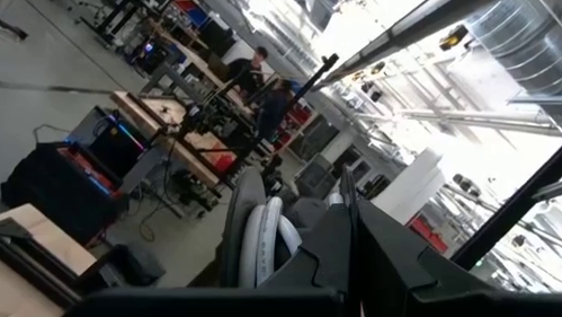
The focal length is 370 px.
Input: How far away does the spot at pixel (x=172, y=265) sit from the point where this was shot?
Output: about 276 cm
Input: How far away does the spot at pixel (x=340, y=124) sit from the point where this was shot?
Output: about 507 cm
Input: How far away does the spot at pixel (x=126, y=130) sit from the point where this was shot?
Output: about 244 cm
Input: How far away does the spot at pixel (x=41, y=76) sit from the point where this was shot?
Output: about 334 cm
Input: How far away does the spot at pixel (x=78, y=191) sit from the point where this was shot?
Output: about 201 cm
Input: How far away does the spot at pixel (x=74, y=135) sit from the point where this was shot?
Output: about 249 cm
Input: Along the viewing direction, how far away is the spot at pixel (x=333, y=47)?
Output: about 507 cm
